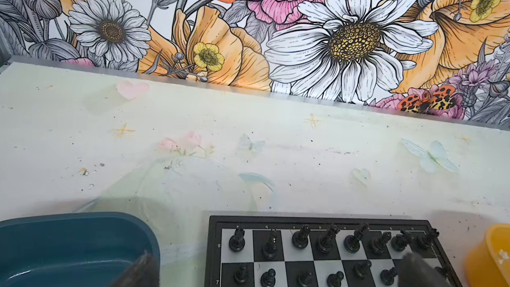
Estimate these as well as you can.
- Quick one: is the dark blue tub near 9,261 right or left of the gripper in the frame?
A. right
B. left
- B.
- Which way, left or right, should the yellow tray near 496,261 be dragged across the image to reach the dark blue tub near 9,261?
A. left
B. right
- A.
